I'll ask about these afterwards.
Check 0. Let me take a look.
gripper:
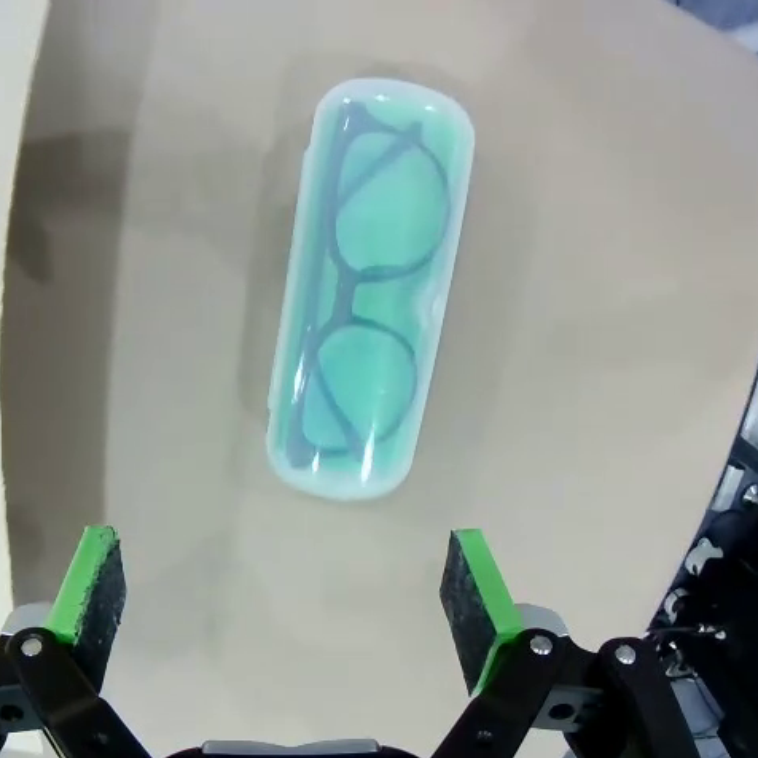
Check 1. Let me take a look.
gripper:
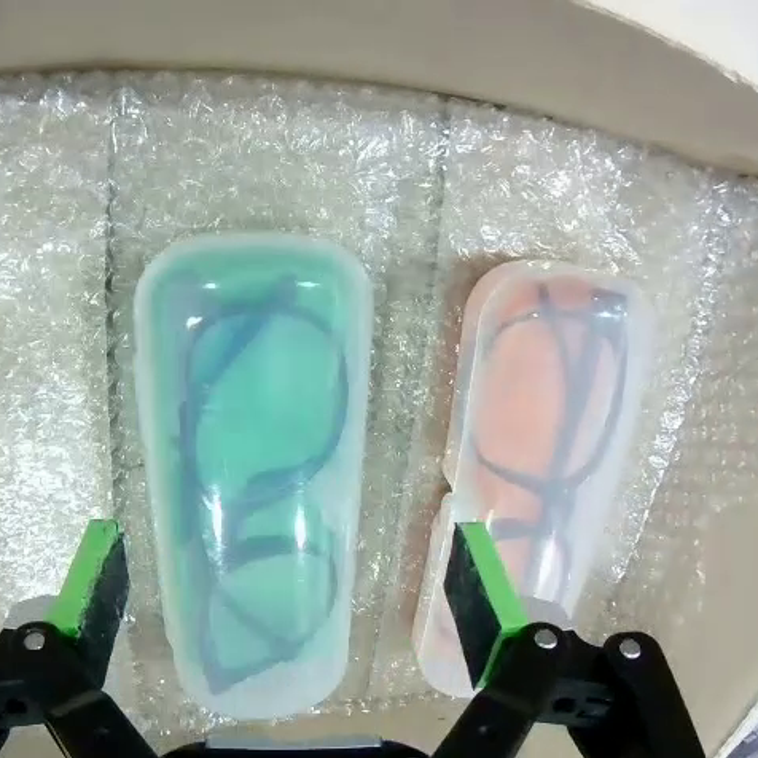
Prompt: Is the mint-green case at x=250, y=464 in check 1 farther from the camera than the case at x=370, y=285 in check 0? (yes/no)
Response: No

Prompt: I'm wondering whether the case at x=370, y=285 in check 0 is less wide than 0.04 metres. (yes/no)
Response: No

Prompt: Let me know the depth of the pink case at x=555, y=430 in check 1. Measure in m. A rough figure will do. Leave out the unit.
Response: 0.17

